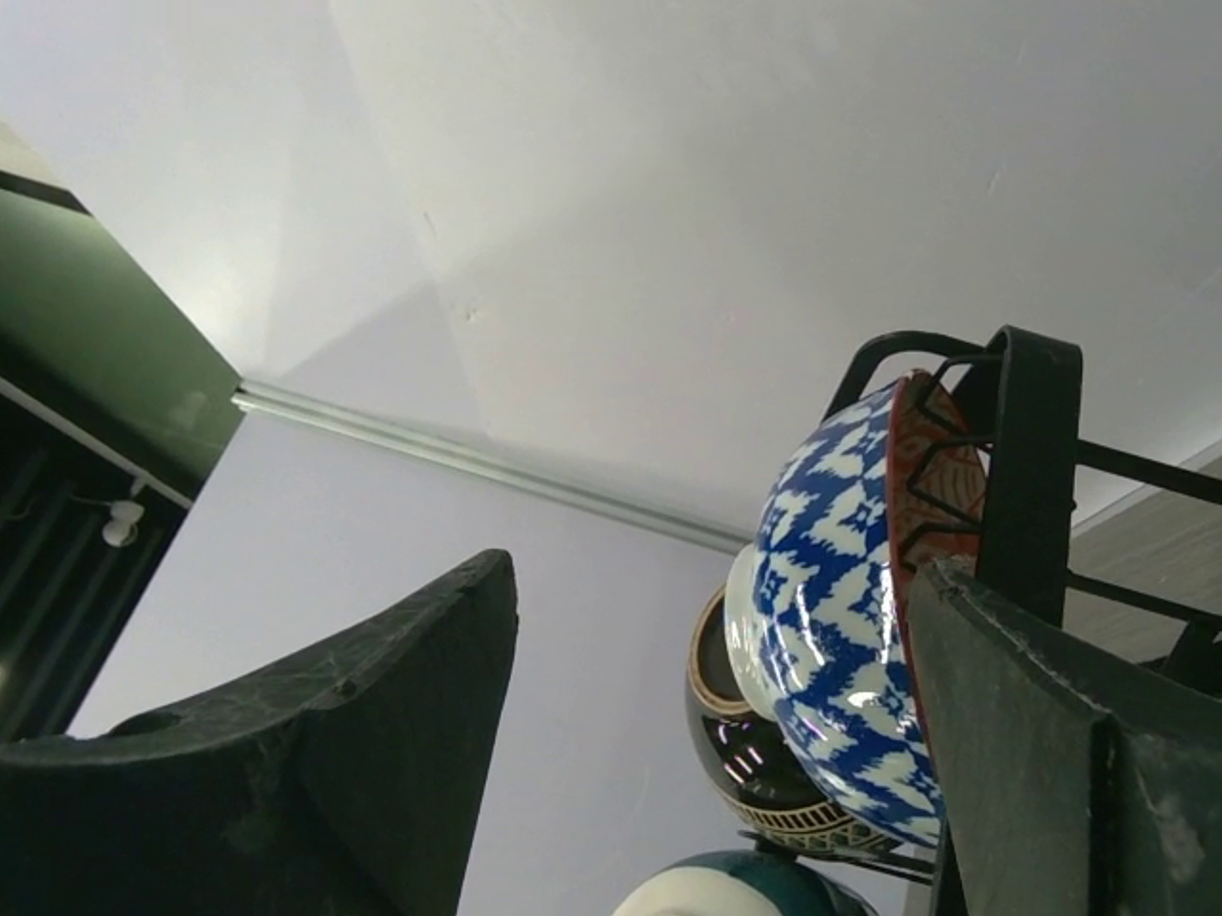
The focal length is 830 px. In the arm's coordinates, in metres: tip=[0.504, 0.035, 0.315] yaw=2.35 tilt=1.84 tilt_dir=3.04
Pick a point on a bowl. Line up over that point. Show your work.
Bowl: at (848, 511)
Going straight down, the gripper lands at: (874, 627)
Gap right in the picture ≈ 0.018 m, ignoring height (the point only appears left of the landing spot because of the viewpoint)
Gap up in the picture ≈ 0.013 m
Picture right, in the arm's axes = (cos(yaw), sin(yaw)) = (cos(2.35), sin(2.35)) = (-0.703, 0.711)
Picture up, in the arm's axes = (-sin(yaw), cos(yaw)) = (-0.711, -0.703)
Move = gap right × picture right + gap up × picture up = 0.018 × (-0.703, 0.711) + 0.013 × (-0.711, -0.703) = (-0.022, 0.004) m
Target = tip + move = (0.504, 0.035) + (-0.022, 0.004) = (0.482, 0.039) m
Length of the move = √((-0.022)² + 0.004²) = 0.022 m
Already lined up (within 0.02 m)? 0.022 ≥ 0.02, so no
